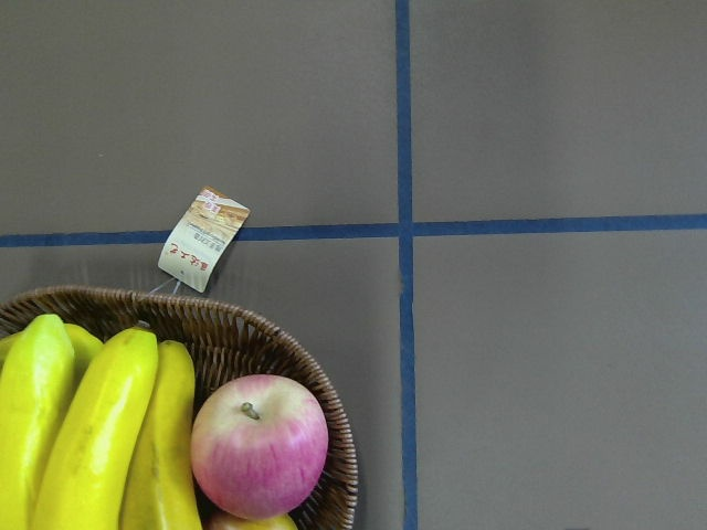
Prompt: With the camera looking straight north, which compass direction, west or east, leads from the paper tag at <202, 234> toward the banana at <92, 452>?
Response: west

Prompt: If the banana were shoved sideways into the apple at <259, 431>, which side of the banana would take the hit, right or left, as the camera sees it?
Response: right

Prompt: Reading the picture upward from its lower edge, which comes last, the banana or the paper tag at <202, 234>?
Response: the paper tag

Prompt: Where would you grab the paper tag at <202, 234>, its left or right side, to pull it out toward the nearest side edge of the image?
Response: left

